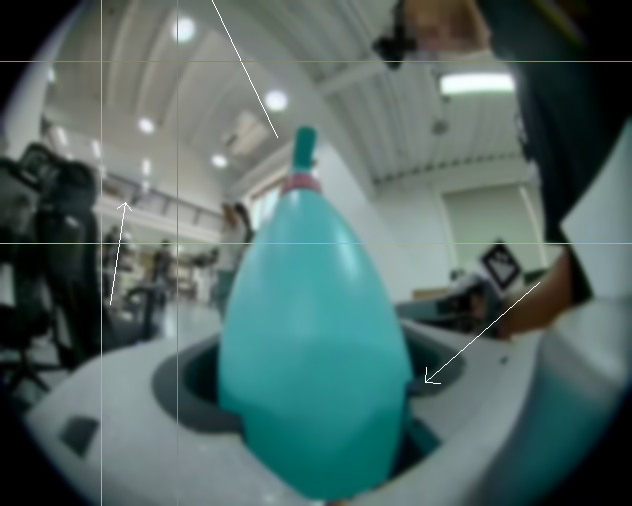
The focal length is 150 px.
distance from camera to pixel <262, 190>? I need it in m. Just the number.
5.15

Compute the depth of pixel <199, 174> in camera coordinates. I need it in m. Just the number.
4.18

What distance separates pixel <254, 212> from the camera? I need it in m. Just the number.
5.25

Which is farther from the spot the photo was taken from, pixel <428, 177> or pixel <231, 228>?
pixel <428, 177>

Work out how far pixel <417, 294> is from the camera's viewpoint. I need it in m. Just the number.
1.87

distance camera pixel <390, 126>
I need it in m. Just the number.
1.36

